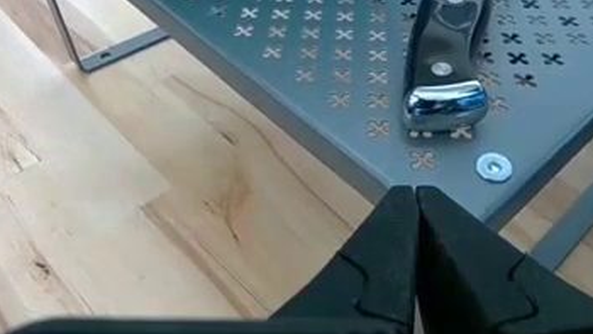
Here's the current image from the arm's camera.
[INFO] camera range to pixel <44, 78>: 39 cm.
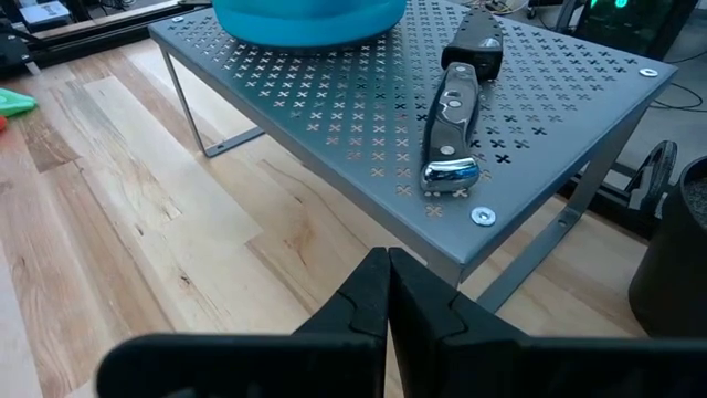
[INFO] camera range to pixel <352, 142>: 18 cm.
